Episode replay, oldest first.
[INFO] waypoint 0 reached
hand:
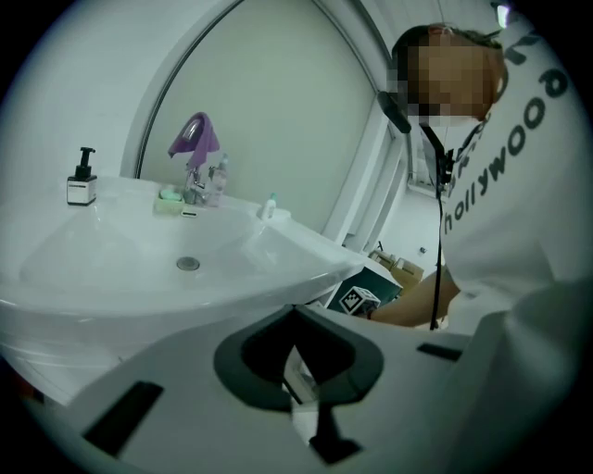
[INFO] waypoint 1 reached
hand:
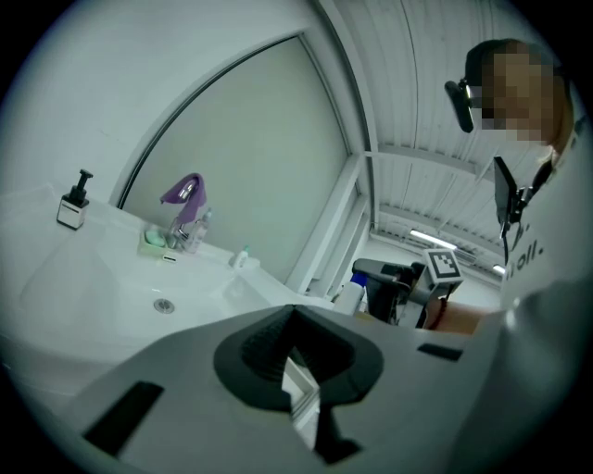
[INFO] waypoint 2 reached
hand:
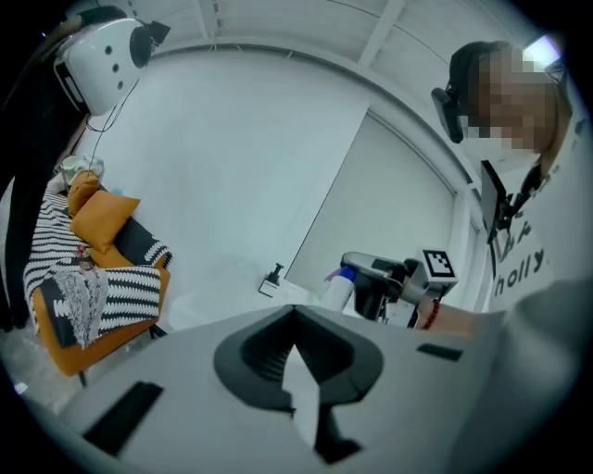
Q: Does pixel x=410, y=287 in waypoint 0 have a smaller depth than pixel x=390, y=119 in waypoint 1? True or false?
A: false
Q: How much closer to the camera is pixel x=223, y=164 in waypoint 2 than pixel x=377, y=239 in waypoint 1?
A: 9.9 ft
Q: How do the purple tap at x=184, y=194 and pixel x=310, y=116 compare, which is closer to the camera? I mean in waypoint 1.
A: the purple tap at x=184, y=194
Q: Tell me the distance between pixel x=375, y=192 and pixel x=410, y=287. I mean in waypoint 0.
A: about 5.5 ft
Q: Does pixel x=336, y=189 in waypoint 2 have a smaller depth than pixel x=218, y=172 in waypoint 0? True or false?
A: false
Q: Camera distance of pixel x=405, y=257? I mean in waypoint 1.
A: about 10.5 ft
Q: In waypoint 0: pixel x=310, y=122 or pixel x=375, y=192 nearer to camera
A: pixel x=310, y=122
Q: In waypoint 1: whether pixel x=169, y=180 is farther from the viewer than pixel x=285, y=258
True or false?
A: false
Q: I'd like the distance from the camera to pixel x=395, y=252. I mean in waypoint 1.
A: about 11.1 ft
